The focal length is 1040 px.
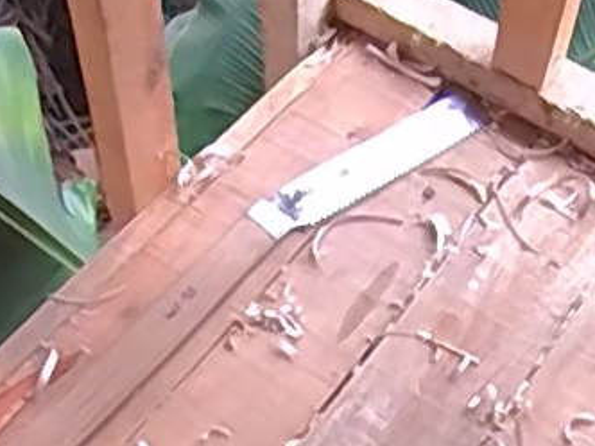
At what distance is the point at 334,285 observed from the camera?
70.0cm

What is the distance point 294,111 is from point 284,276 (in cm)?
14.4

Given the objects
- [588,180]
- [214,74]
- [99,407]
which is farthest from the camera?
[214,74]

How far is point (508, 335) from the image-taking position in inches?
26.46

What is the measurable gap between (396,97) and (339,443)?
27.6cm

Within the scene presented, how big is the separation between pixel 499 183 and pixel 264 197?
169 millimetres

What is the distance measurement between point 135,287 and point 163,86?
0.442 feet

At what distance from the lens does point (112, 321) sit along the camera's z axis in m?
0.69

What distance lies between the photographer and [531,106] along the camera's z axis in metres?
0.76

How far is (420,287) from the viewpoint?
697 millimetres

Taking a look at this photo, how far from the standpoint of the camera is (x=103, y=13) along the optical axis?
59.0 cm

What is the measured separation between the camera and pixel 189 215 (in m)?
0.73

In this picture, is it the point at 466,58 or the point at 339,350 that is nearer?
the point at 339,350

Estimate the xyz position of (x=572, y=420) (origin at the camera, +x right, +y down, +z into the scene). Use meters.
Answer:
(0.170, 0.121, 0.640)

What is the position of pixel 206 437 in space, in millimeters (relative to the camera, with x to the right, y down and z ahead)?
(-54, 130, 644)

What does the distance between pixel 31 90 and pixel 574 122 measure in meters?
0.72

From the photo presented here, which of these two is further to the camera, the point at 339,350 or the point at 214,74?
the point at 214,74

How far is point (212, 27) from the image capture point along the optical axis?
1.70 meters

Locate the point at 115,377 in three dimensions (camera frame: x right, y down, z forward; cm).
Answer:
(-11.1, 9.4, 65.4)

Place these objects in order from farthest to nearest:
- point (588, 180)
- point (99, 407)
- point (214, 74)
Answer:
1. point (214, 74)
2. point (588, 180)
3. point (99, 407)

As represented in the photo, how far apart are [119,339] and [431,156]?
25.9cm

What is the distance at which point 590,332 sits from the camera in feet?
2.21
